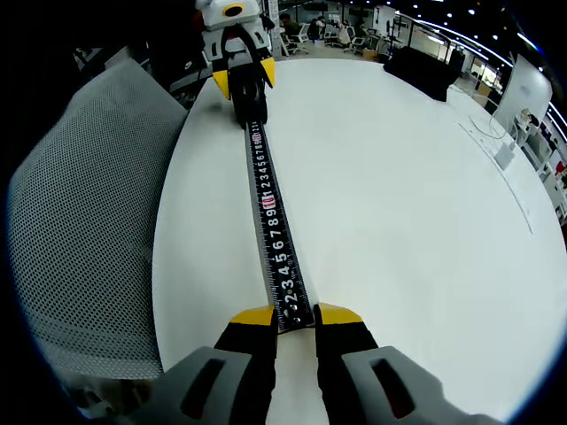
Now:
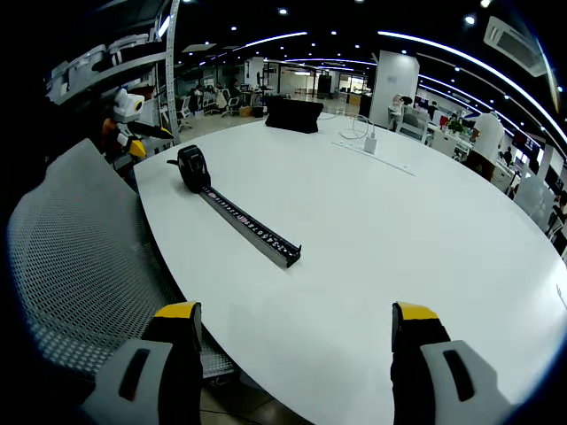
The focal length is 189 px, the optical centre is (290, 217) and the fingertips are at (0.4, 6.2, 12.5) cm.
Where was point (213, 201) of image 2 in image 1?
[250, 147]
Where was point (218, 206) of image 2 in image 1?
[251, 157]
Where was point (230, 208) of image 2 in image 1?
[265, 166]
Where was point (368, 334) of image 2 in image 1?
out of view
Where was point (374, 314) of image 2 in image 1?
out of view
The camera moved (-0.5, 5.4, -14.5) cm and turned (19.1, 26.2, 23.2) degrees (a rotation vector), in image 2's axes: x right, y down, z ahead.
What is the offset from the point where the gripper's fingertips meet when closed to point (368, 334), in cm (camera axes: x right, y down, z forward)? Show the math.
In image 1: out of view, so can't triangulate
Depth ≈ 15.8 cm
Right of the camera ≈ 8.2 cm
Down from the camera ≈ 12.3 cm
Offset = (right, down, depth) − fingertips = (8.2, 12.3, 15.8) − (0.4, 6.2, 12.5) = (7.8, 6.1, 3.3) cm
If I closed now, would that point be between the fingertips? no
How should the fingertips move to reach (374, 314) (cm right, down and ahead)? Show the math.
In image 1: out of view, so can't triangulate
Depth ≈ 17.5 cm
Right of the camera ≈ 9.3 cm
Down from the camera ≈ 10.9 cm
Offset = (right, down, depth) − fingertips = (9.3, 10.9, 17.5) − (0.4, 6.2, 12.5) = (8.9, 4.7, 5.0) cm
If I closed now, would that point be between the fingertips? no
